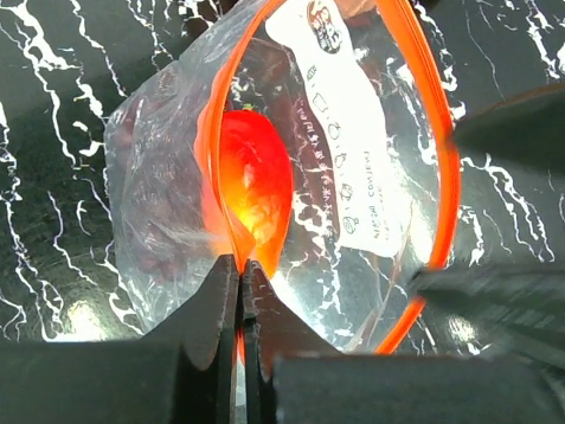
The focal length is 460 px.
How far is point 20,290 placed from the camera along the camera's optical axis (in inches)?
13.25

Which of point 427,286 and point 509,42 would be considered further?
point 509,42

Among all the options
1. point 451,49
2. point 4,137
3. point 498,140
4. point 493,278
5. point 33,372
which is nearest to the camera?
point 33,372

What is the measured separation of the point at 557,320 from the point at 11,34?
0.40 metres

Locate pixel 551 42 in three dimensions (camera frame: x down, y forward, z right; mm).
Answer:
(-167, 467, 263)

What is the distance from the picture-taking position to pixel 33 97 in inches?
13.71

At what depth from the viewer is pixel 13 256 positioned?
0.34 meters

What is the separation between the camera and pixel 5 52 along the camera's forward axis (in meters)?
0.34

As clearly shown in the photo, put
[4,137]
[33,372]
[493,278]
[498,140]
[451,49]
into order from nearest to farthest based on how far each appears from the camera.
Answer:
[33,372]
[493,278]
[498,140]
[4,137]
[451,49]

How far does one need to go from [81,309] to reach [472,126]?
0.30 meters

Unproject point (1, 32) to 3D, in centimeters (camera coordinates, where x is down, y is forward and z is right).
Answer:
(-14.2, 34.6, -22.2)

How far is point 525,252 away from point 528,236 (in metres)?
0.02

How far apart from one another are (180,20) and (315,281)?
0.805ft

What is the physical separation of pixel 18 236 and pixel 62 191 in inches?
1.86

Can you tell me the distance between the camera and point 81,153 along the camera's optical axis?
0.35 m

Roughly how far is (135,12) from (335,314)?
300 mm

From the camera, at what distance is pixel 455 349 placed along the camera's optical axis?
0.42 metres

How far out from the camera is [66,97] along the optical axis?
1.163 ft

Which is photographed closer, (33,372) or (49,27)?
(33,372)

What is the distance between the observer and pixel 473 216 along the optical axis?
433 mm

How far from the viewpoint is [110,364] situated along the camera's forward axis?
33 mm

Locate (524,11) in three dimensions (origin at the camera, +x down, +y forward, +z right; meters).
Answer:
(-0.196, 0.462, 0.235)
